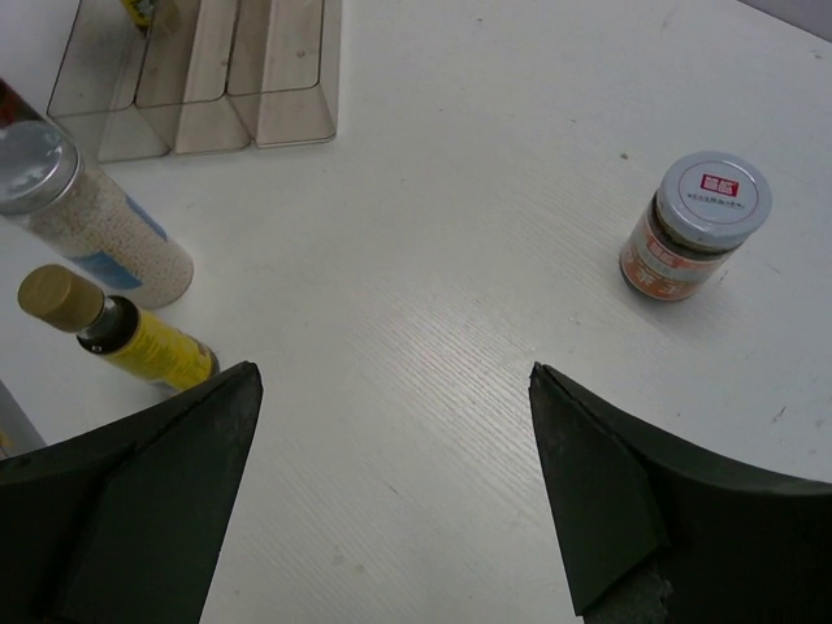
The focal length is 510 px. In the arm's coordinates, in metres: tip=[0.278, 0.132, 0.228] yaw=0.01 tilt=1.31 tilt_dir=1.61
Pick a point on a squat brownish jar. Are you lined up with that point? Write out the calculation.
Squat brownish jar: at (711, 200)
Spot straight below the gripper: (434, 474)
Gap right in the image ≈ 0.166 m
Gap up in the image ≈ 0.138 m
Image right, in the arm's axes = (cos(yaw), sin(yaw)) = (cos(0.01), sin(0.01)) = (1.000, 0.010)
Image up, in the arm's axes = (-sin(yaw), cos(yaw)) = (-0.010, 1.000)
Move = gap right × image right + gap up × image up = 0.166 × (1.000, 0.010) + 0.138 × (-0.010, 1.000) = (0.165, 0.140) m
New position = tip + move = (0.278, 0.132) + (0.165, 0.140) = (0.443, 0.272) m
Distance to move = √(0.165² + 0.140²) = 0.216 m
Lined up (within 0.02 m)? 0.216 ≥ 0.02, so no
